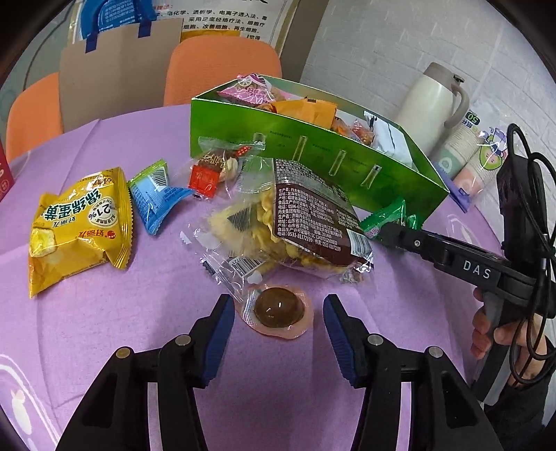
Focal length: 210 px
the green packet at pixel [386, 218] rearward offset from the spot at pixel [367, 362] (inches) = 4.3
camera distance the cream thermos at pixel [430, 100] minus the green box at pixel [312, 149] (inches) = 5.0
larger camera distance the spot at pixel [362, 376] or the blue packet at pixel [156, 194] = blue packet at pixel [156, 194]
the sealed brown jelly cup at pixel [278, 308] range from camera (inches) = 4.7
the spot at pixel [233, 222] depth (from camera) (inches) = 5.7
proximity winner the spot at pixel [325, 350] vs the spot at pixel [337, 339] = spot at pixel [337, 339]
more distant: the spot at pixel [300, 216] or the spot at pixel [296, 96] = spot at pixel [296, 96]
